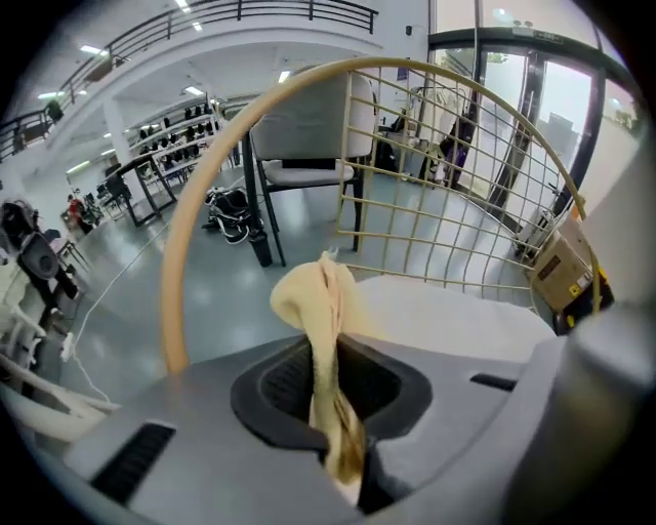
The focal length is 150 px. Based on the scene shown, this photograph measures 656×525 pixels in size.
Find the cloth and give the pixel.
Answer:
(320,328)

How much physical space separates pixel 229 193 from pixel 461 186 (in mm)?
3046

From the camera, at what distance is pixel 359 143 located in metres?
0.433

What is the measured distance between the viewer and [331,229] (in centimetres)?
106.2

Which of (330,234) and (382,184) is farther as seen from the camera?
(382,184)

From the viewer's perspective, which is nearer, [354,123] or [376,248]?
[354,123]

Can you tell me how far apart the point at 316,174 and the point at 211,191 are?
1.758m

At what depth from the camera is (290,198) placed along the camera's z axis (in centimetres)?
138.6

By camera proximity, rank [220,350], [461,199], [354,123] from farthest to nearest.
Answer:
[461,199] > [220,350] > [354,123]

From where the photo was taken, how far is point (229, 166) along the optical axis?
2584 millimetres

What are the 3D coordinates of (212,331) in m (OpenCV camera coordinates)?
(-0.501, 0.308, 0.549)

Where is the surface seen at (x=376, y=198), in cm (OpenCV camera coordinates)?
(49.5, -64.0, 147.8)

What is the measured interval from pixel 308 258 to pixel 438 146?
235.3 cm

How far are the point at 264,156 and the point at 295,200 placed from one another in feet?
3.088

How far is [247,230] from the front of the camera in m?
0.978

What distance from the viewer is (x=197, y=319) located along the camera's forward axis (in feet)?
1.884

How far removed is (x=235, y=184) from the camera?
176.9 cm

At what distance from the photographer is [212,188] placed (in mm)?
1644

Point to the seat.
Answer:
(461, 324)
